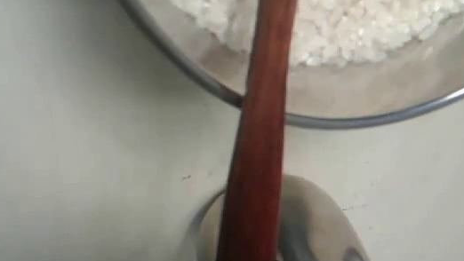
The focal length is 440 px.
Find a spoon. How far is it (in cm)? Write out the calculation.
Location: (251, 213)
Endpoints: (232, 157), (281, 162)
Size in pixels = sqrt((281 - 232)^2 + (162 - 157)^2) = 49 px
Physical size ≈ 1.2 cm
Distance = focal length * physical size / size in pixels = 440 * 1.2 / 49 = 10.8 cm
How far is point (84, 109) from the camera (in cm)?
16.1
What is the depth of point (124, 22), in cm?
14.4
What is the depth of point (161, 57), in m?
0.156
